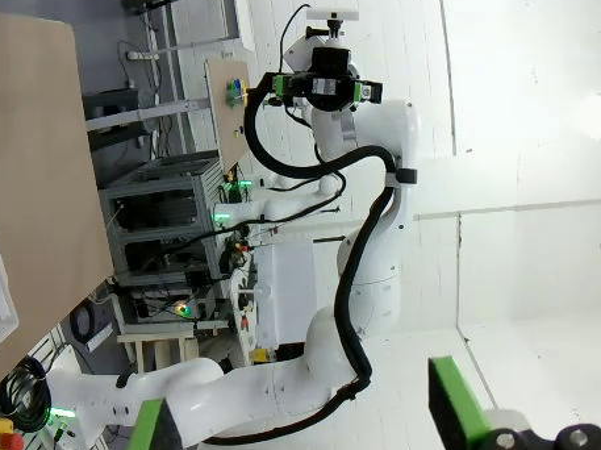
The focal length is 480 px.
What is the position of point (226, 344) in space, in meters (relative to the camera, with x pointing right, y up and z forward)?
(-0.472, -0.764, 2.976)

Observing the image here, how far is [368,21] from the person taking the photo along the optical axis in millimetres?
3425

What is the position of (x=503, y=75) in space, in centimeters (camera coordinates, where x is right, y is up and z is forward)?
(158.4, 117.7, 338.9)

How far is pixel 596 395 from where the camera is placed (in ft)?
9.104

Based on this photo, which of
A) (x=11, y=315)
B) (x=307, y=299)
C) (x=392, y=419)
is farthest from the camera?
(x=392, y=419)

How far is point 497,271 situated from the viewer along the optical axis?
3.834m

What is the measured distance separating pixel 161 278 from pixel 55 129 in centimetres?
173.3

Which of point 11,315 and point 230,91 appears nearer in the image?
point 11,315

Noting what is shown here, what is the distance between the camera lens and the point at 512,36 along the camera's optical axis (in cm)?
328.8

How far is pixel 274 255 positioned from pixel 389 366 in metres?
1.864

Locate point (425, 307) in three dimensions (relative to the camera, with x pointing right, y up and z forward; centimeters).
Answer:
(109.3, -70.5, 401.9)

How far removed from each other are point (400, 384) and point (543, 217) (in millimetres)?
1821

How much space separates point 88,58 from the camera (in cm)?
254.1

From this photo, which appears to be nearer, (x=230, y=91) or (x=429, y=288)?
(x=230, y=91)

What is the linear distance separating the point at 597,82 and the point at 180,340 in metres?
3.685

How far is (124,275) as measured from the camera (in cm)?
254.1

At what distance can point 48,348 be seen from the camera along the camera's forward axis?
0.891 metres

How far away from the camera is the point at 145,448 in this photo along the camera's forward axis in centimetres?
11.2

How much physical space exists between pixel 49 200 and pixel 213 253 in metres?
1.631

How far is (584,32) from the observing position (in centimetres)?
316.9

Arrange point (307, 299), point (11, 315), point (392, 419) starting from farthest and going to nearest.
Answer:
point (392, 419), point (307, 299), point (11, 315)

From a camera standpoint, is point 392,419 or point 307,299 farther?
point 392,419

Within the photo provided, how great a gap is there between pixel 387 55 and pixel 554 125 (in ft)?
4.781
